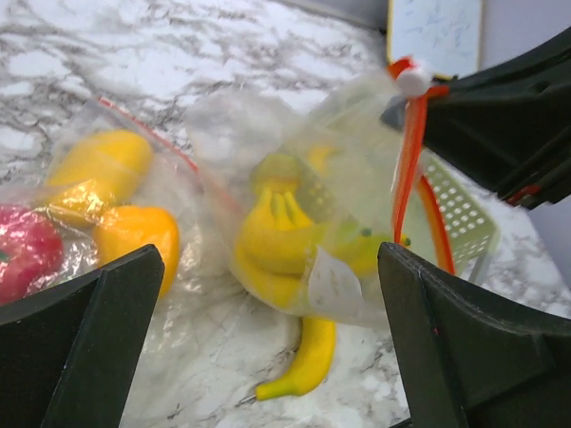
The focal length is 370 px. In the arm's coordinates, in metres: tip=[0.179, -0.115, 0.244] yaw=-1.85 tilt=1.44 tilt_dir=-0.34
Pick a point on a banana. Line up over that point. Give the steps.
Banana: at (310, 366)
Spot straight below the gripper: (164, 352)
Gap right in the image ≈ 0.134 m
Gap up in the image ≈ -0.007 m
Image right, in the arm's axes = (cos(yaw), sin(yaw)) = (cos(-1.85), sin(-1.85)) = (-0.276, -0.961)
Image up, in the arm's axes = (-sin(yaw), cos(yaw)) = (0.961, -0.276)
Move = gap right × image right + gap up × image up = 0.134 × (-0.276, -0.961) + (-0.007) × (0.961, -0.276) = (-0.044, -0.127) m
Target = tip + move = (0.179, -0.115) + (-0.044, -0.127) = (0.135, -0.242) m
Length of the move = √((-0.044)² + (-0.127)²) = 0.134 m
Lined up to begin with (within 0.02 m)? 0.134 ≥ 0.02, so no
